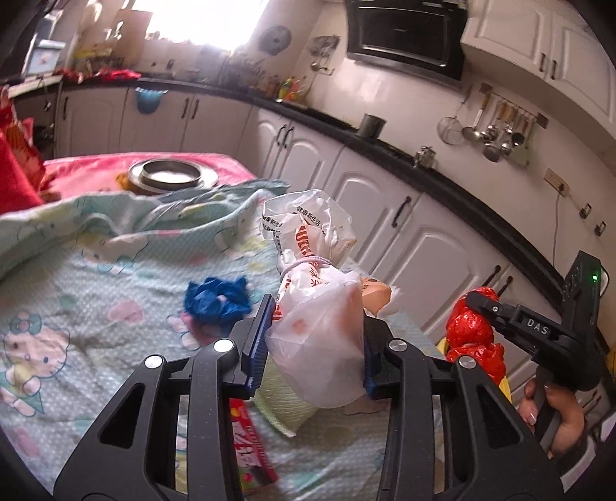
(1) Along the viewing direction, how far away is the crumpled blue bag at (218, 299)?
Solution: Approx. 8.6 inches.
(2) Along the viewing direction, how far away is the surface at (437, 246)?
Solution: Approx. 28.5 inches.
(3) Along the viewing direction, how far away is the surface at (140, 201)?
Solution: Approx. 10.6 inches.
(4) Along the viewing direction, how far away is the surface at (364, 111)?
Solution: Approx. 55.6 inches.
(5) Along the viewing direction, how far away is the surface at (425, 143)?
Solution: Approx. 46.3 inches.
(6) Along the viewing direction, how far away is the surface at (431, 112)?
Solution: Approx. 43.1 inches.
